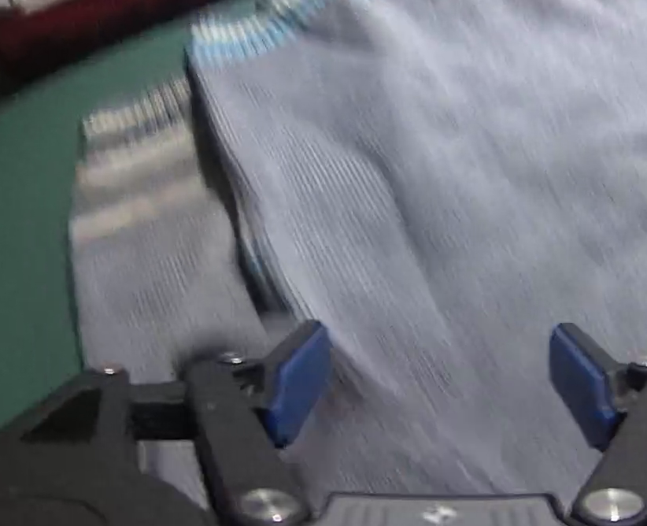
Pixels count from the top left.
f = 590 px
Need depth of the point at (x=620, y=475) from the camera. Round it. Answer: around 6 centimetres
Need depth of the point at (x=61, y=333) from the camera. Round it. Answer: around 28 centimetres
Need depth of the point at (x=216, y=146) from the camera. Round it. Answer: around 32 centimetres
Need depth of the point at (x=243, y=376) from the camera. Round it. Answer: around 11 centimetres
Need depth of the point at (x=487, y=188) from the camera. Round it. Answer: around 27 centimetres
